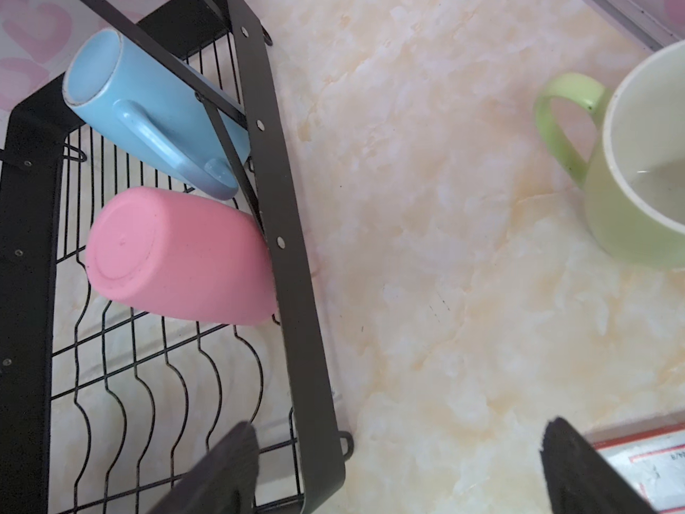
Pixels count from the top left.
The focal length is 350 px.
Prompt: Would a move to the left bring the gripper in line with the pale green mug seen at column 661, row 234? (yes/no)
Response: no

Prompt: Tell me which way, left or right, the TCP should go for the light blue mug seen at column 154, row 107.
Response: Confirmed: left.

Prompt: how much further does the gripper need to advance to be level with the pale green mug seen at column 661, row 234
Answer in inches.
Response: 2.5 inches ahead.

